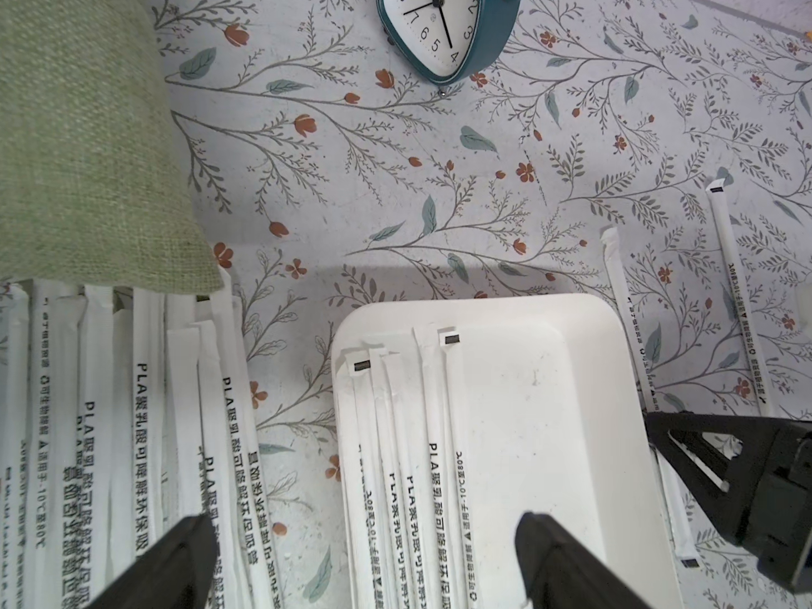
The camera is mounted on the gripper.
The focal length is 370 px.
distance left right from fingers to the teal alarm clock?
Right 5.1 cm
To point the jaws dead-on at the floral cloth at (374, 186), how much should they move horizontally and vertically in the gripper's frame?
Left 0.1 cm / up 5.2 cm
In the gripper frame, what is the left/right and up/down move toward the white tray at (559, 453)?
Right 11.9 cm / down 9.1 cm
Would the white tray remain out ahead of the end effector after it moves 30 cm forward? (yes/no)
No
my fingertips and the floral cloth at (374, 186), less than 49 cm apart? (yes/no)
Yes
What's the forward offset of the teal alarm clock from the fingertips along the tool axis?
Around 24.0 cm
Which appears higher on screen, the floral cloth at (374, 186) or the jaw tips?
The floral cloth at (374, 186)
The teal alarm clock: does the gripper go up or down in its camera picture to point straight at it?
Up
